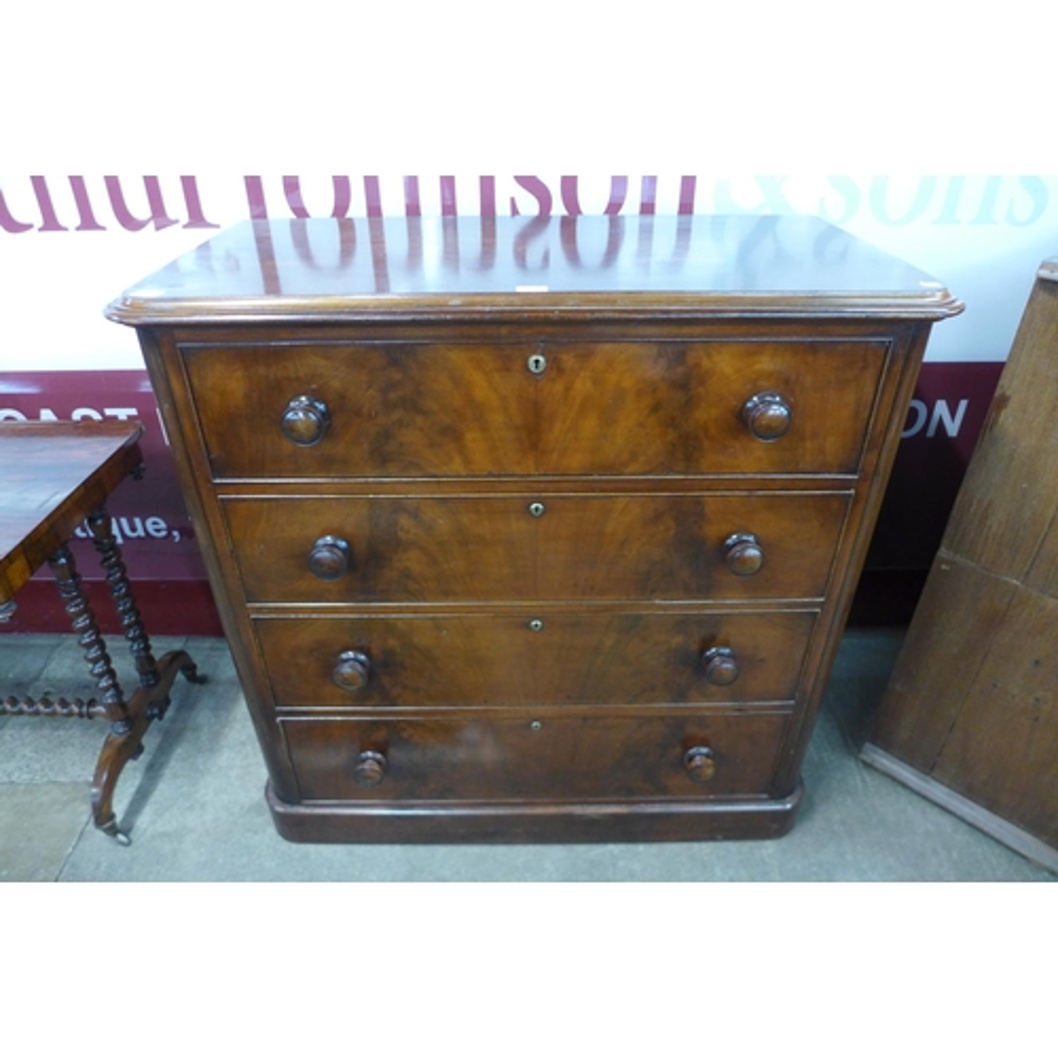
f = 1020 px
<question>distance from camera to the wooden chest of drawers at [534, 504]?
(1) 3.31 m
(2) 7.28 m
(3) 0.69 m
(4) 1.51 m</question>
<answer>4</answer>
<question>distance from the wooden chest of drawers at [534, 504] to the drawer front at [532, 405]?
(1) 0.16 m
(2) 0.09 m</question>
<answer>1</answer>
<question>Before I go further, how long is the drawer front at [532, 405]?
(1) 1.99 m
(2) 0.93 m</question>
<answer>2</answer>
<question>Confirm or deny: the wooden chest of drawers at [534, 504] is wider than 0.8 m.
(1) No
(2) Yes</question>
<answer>2</answer>
